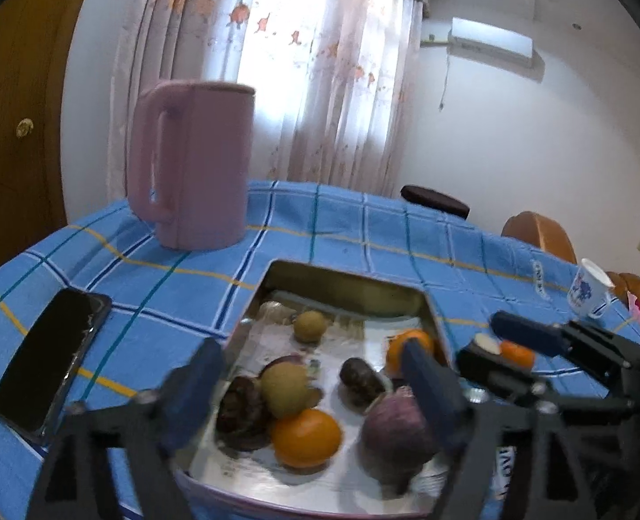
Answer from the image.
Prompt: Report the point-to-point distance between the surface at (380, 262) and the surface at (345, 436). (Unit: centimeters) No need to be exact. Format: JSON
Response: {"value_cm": 27}

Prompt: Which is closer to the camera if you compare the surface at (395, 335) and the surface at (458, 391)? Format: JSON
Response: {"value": "surface at (458, 391)"}

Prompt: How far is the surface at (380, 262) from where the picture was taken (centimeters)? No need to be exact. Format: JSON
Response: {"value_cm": 38}

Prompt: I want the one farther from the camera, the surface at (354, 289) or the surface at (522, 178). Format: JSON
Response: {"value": "surface at (522, 178)"}

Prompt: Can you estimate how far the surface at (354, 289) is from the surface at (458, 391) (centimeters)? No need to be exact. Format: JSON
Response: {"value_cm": 18}

